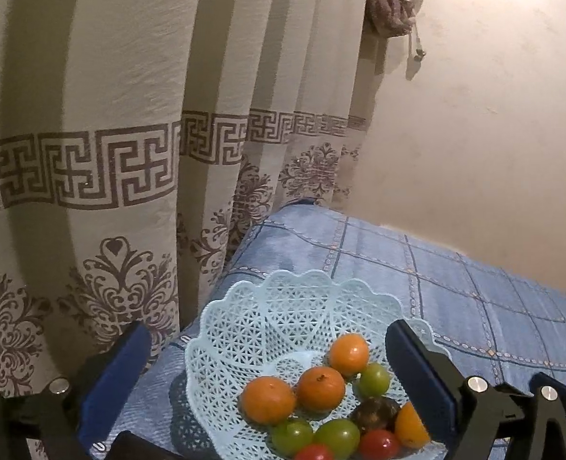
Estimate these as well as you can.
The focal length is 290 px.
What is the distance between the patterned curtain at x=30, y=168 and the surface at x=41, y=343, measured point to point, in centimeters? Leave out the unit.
16.2
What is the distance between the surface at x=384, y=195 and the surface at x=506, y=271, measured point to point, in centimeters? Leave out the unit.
69.1
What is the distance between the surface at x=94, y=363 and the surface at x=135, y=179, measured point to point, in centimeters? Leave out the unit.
12.2
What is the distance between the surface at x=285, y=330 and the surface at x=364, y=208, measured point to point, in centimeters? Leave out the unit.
101.1
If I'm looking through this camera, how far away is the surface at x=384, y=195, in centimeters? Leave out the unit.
115.4
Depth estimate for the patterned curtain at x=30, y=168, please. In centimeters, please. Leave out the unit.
14.1
